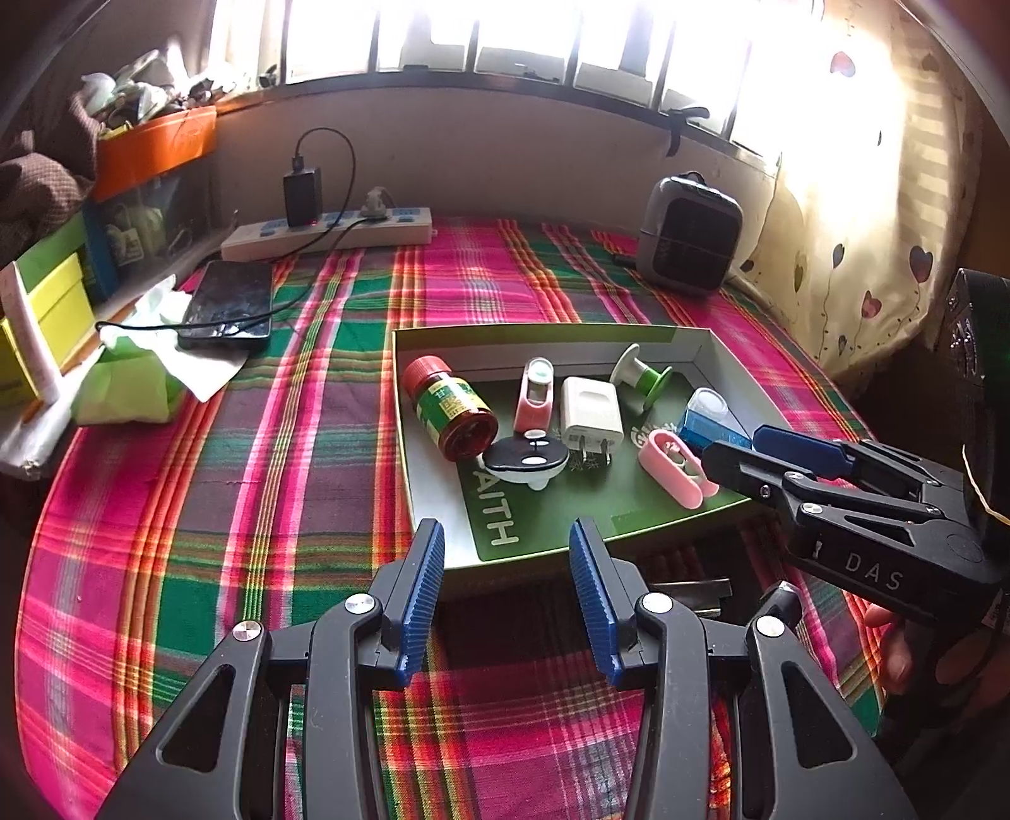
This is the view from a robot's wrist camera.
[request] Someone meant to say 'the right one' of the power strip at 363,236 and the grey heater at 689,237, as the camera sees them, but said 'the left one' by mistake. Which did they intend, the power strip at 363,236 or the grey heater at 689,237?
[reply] the grey heater
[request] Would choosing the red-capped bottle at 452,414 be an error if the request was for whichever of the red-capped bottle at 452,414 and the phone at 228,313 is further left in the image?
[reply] yes
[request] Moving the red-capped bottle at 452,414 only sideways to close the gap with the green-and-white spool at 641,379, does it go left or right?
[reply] right
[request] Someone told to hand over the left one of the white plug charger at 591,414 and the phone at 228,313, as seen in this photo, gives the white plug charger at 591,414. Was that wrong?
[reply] yes
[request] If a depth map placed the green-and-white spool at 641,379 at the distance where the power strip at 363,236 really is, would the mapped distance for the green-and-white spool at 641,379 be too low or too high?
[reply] too high
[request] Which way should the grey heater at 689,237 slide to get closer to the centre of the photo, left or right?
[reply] left
